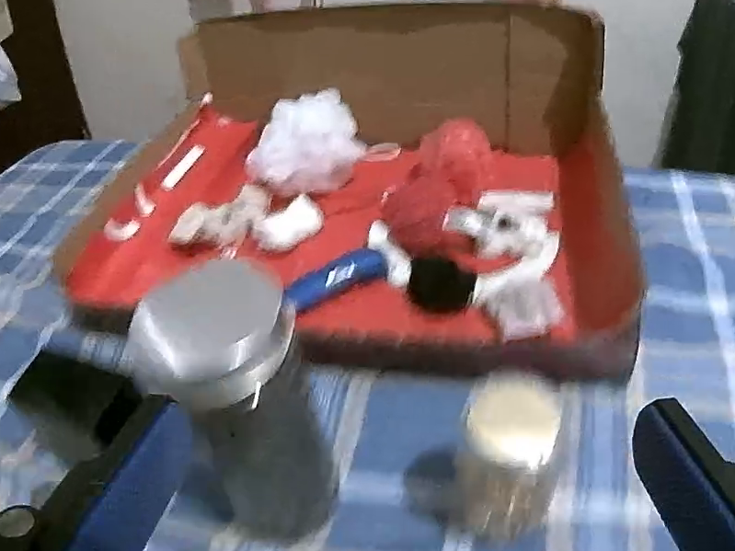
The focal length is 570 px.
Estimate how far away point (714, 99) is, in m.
1.053
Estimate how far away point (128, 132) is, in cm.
169.8
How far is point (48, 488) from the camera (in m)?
0.248
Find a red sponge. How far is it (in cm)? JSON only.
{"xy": [456, 153], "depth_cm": 42.0}
